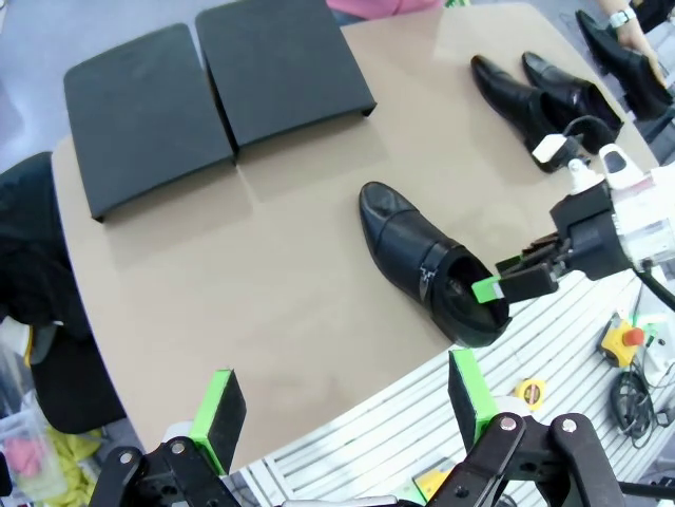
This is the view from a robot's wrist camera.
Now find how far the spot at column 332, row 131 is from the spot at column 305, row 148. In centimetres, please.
5 cm
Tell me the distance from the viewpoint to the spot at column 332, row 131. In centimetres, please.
58 cm
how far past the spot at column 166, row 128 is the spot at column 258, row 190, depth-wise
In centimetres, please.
8 cm
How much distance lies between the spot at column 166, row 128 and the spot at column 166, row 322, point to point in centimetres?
26 cm
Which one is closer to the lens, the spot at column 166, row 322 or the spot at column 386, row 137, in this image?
The spot at column 166, row 322
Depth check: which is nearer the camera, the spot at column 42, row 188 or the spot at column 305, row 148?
The spot at column 305, row 148
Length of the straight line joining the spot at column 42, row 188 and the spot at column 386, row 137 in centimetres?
75 cm
